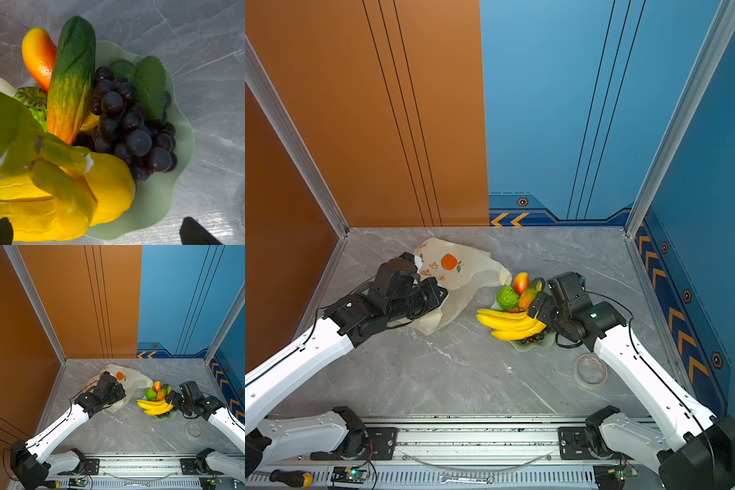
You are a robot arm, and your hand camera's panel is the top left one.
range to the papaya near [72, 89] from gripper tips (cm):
11.4
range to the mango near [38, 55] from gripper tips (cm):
17.4
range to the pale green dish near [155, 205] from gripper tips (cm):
10.9
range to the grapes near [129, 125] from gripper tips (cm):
7.2
